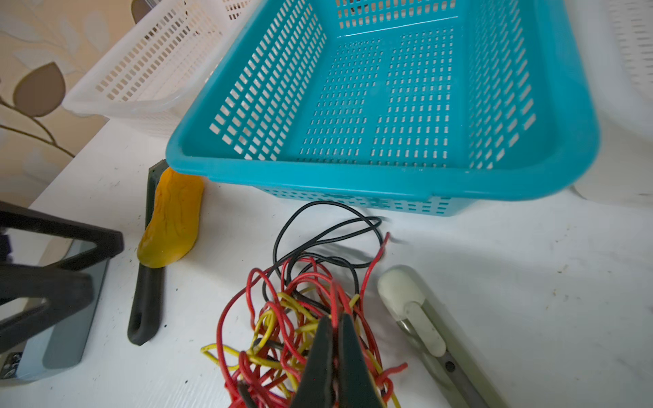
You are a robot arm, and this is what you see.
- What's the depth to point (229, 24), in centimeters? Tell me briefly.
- In camera coordinates, point (229, 24) has a depth of 48.6 centimeters.
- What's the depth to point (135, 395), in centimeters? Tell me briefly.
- In camera coordinates, point (135, 395) has a depth of 20.6 centimeters.
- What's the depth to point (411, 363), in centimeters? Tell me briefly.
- In camera coordinates, point (411, 363) has a depth of 16.0 centimeters.
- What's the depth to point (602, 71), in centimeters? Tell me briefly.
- In camera coordinates, point (602, 71) has a depth of 10.6 centimeters.
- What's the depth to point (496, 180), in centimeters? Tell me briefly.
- In camera coordinates, point (496, 180) has a depth of 9.6 centimeters.
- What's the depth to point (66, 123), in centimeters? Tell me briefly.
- In camera coordinates, point (66, 123) has a depth of 49.9 centimeters.
